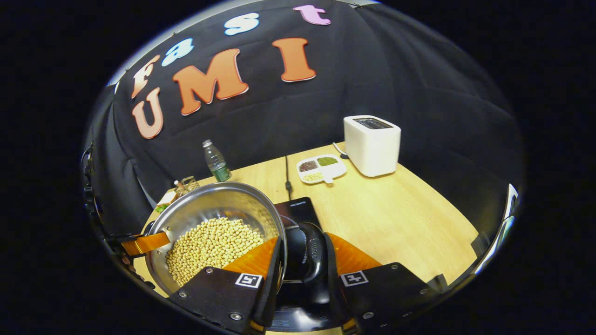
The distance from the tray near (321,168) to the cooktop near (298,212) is 23.0 centimeters.
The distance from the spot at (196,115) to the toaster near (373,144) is 76.9 centimeters.
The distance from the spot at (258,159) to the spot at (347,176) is 48.2 centimeters.
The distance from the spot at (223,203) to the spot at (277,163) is 41.9 centimeters.
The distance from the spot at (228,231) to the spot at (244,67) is 73.2 centimeters.
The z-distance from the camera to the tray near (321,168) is 49.0 centimeters.
